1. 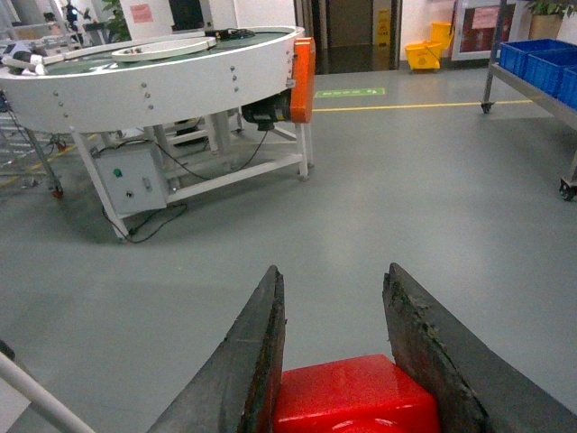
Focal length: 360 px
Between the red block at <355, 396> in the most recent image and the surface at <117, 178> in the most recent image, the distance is 1.92 m.
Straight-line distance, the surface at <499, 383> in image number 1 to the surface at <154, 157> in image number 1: 1.90 m.
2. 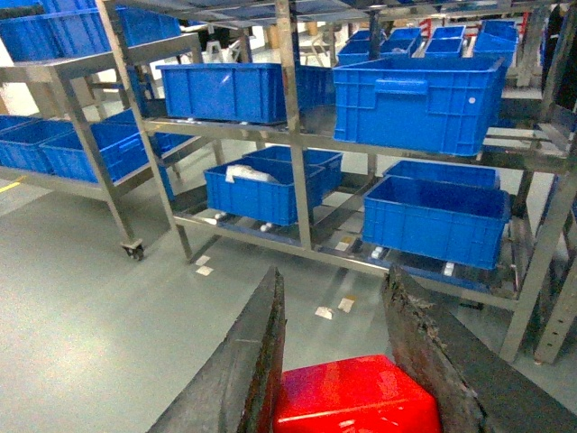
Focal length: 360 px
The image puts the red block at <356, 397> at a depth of 0.07 m.
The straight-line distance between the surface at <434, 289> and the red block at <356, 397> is 1.11 m.
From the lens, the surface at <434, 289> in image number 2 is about 1.09 m away.
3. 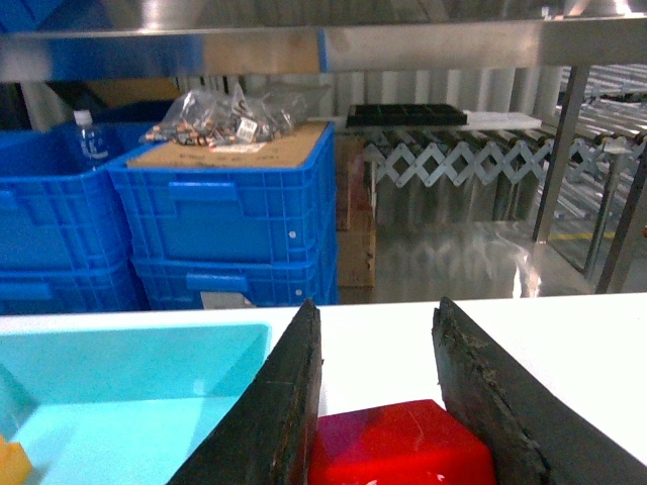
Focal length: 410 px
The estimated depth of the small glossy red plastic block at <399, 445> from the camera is 0.07 m.
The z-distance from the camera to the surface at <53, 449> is 0.41 m.
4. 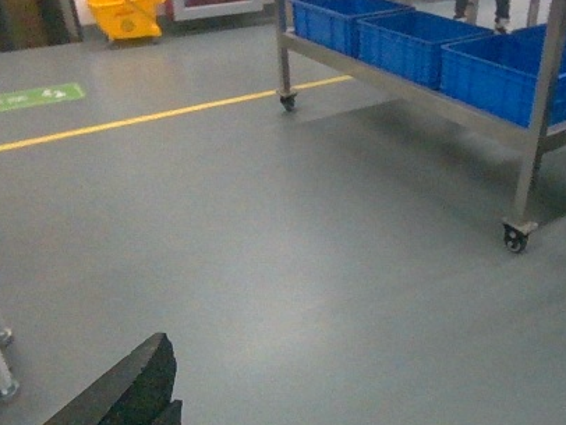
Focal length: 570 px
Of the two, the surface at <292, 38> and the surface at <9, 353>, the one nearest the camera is the surface at <9, 353>.
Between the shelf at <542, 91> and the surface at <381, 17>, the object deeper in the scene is the surface at <381, 17>.
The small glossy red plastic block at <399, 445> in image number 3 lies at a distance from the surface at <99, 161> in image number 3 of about 1.01 m.
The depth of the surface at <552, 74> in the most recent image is 1.42 m.
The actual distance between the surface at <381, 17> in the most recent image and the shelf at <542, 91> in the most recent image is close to 0.97 m.
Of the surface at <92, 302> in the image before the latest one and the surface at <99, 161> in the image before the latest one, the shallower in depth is the surface at <92, 302> in the image before the latest one.
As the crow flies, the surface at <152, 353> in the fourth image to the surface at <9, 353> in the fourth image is 1.60 m.
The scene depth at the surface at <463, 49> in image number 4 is 1.88 m.
